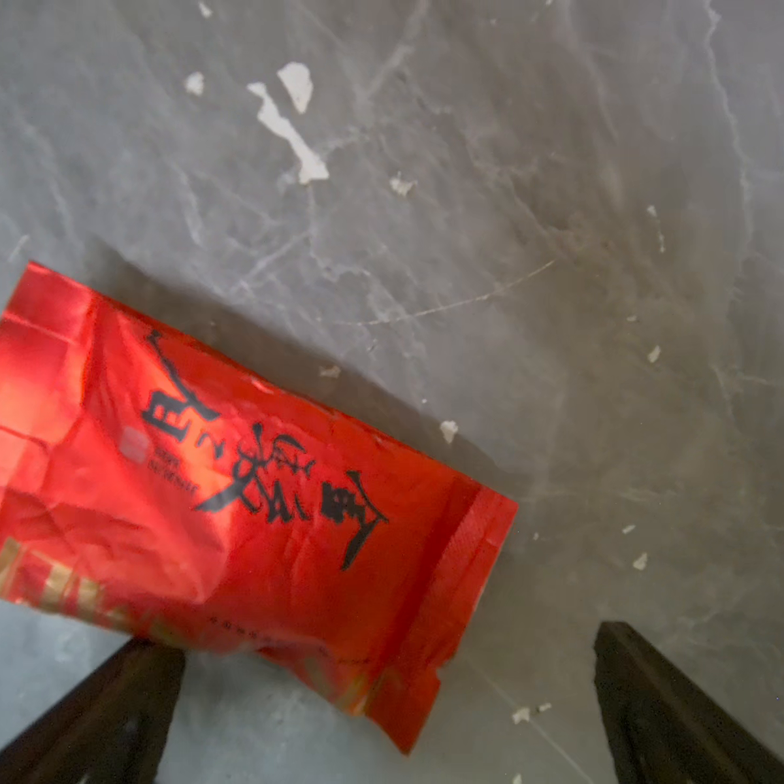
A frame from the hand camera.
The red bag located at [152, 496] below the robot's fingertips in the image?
No
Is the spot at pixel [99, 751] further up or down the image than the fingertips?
Down
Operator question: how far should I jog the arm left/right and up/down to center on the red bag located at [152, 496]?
Left by 0.041 metres and up by 0.038 metres
